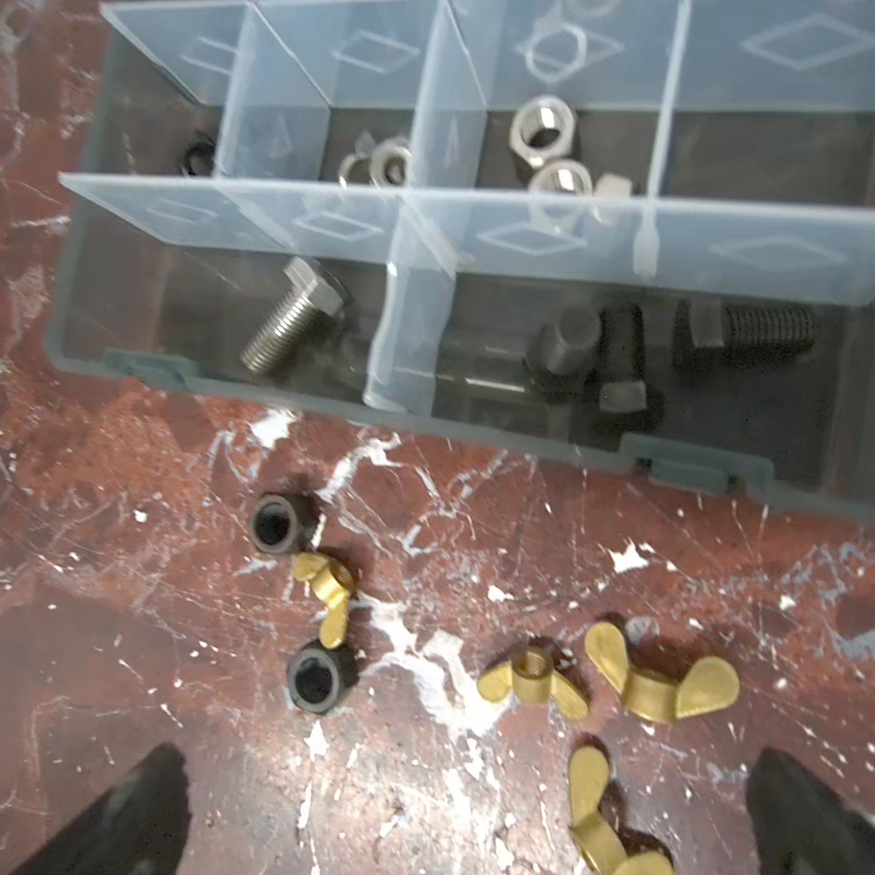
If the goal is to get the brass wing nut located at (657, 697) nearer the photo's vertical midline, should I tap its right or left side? right
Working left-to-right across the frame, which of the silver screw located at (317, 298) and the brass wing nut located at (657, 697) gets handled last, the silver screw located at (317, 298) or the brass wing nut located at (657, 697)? the brass wing nut
